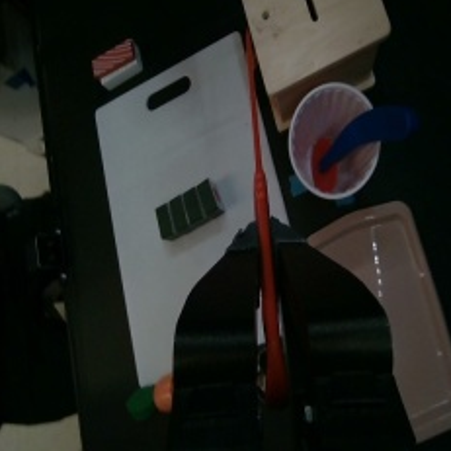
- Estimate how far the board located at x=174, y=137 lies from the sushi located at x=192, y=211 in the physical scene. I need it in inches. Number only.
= 4.7
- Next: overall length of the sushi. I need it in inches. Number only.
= 3.7
